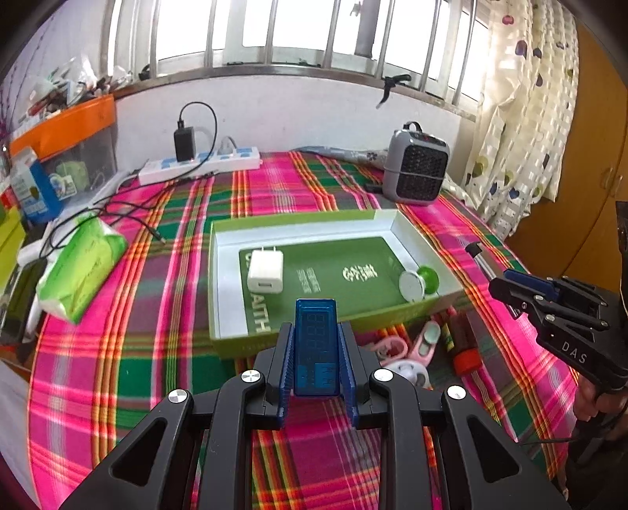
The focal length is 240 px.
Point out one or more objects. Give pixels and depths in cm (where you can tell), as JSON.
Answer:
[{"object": "blue translucent USB tester", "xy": [316, 345], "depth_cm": 11.0}, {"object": "white charger", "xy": [266, 272], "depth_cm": 22.3}, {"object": "pink clip", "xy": [426, 341], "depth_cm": 18.8}, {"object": "green box", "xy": [232, 334]}, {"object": "red cap", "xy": [467, 363], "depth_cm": 17.0}, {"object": "power strip", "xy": [200, 165], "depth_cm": 40.1}]

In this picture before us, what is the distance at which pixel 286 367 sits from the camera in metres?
0.083

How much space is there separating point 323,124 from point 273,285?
48.1 centimetres

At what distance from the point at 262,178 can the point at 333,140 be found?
0.260 metres

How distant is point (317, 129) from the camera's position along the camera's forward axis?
53.2 centimetres

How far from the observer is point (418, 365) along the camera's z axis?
171 mm

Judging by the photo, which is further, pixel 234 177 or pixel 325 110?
pixel 325 110

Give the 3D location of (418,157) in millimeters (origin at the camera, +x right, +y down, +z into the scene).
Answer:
(170, -178, 337)

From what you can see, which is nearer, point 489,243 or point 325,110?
point 489,243

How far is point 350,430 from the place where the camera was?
0.149m

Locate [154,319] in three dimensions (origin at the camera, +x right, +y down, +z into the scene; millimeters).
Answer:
(-152, 50, 192)

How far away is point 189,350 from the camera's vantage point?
17.8cm

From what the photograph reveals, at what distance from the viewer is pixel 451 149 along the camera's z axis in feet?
2.049

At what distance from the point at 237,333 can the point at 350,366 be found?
5.44 inches

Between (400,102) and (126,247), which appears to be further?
(400,102)

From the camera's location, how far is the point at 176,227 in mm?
290

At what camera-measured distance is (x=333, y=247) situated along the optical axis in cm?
29.1

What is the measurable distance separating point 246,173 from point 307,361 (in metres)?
0.410
